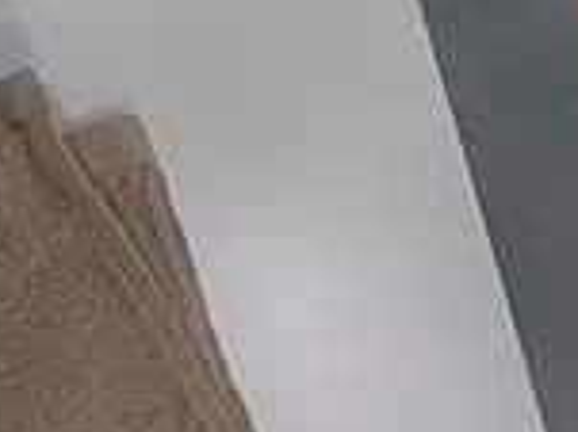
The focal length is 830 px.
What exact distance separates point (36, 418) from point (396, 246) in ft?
0.585

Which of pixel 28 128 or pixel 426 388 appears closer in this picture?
pixel 28 128

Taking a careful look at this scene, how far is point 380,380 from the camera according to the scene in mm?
372

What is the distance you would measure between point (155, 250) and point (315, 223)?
79 mm

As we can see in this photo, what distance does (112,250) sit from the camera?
27.5 cm

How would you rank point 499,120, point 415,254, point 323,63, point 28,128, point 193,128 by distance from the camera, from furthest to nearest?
1. point 499,120
2. point 415,254
3. point 323,63
4. point 193,128
5. point 28,128

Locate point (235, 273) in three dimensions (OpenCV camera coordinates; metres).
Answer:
(-0.021, 0.022, 0.315)

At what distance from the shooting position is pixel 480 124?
176.8 cm

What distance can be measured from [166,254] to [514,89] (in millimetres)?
1663

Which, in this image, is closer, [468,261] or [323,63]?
[323,63]

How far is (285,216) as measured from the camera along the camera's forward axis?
0.330 m

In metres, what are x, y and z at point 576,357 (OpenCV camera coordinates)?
(0.725, 0.361, 2.098)

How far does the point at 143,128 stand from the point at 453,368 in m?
0.208

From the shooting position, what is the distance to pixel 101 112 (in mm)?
275

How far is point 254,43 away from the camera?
314mm

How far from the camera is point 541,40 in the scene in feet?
6.214

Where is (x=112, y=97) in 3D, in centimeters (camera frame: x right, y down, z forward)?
(-5.8, -3.9, 27.7)

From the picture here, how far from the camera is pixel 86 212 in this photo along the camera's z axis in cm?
26.8

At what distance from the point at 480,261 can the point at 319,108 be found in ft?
0.421

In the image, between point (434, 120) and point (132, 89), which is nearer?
point (132, 89)

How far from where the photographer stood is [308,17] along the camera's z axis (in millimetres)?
331

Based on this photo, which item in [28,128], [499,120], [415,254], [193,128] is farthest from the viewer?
[499,120]

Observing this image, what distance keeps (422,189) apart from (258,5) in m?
0.118
